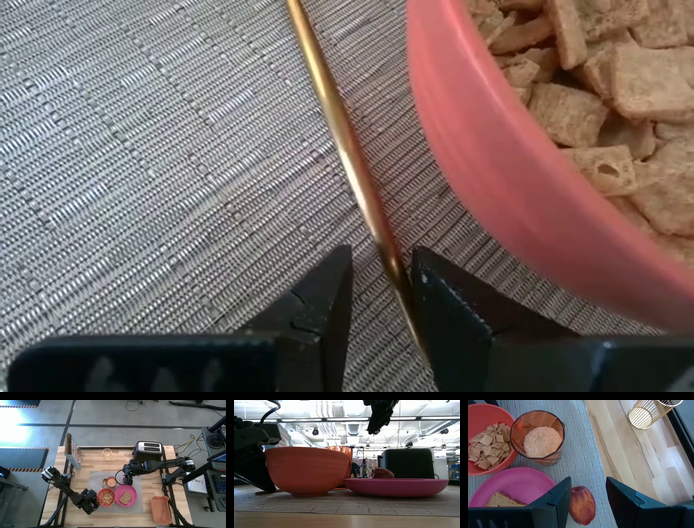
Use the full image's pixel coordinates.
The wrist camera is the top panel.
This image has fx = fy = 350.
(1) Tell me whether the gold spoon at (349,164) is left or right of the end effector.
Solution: Left
